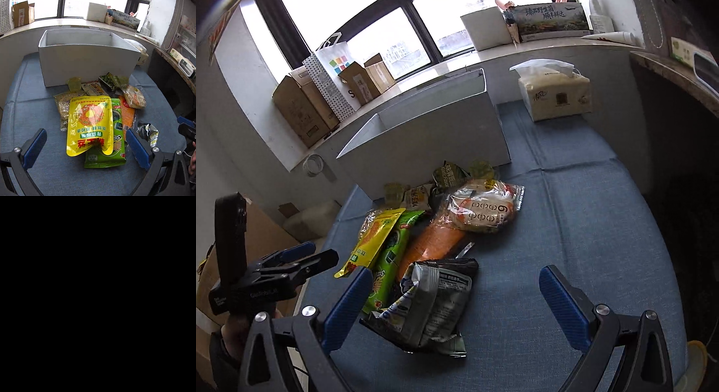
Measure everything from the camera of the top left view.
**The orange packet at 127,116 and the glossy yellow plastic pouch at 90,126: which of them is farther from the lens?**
The orange packet

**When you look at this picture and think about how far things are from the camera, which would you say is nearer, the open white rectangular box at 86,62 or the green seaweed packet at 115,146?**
The green seaweed packet

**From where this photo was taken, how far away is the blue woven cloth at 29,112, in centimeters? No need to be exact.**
20 centimeters

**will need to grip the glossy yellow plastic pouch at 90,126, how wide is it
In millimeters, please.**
82 millimeters

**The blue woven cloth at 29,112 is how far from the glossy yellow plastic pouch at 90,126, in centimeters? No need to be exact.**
15 centimeters

